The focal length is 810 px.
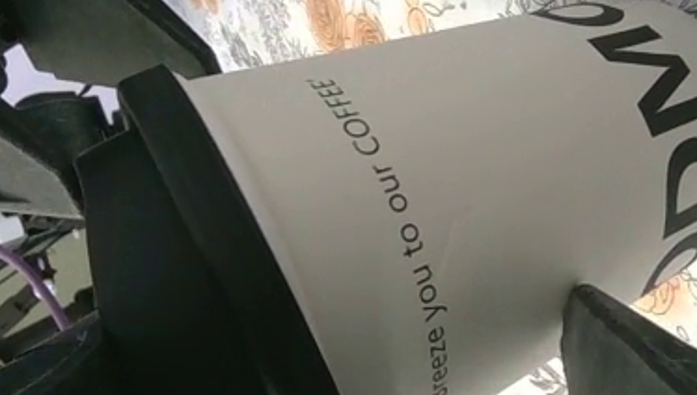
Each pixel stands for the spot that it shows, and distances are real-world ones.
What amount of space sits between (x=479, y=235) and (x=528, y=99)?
2.7 centimetres

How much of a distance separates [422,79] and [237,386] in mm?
58

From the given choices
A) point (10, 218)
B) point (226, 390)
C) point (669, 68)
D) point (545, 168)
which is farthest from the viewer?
point (10, 218)

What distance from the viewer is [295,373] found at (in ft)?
0.353

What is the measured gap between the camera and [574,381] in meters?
0.133

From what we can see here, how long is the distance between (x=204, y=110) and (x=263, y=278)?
2.8 centimetres

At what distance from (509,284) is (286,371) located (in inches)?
1.59

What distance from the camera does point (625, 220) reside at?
0.141m

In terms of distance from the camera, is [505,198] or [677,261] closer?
[505,198]

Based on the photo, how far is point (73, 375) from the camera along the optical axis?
3.90 inches

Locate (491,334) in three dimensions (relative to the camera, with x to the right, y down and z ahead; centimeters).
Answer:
(2.3, 2.2, 12.8)

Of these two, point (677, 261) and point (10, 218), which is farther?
point (10, 218)

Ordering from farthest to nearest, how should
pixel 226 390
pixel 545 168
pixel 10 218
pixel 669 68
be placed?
pixel 10 218
pixel 669 68
pixel 545 168
pixel 226 390

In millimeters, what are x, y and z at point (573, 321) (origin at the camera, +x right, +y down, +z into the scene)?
(38, 21, 134)

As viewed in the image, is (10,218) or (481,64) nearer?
(481,64)

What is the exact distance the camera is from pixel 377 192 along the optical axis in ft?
0.385

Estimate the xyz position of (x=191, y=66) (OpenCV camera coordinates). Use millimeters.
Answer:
(-35, -29, 182)

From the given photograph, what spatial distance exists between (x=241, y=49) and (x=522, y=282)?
37.6 centimetres

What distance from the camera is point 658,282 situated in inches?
6.32

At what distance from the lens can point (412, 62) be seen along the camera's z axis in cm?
13.7

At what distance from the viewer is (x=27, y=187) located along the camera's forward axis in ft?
0.539

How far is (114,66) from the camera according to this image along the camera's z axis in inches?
7.88
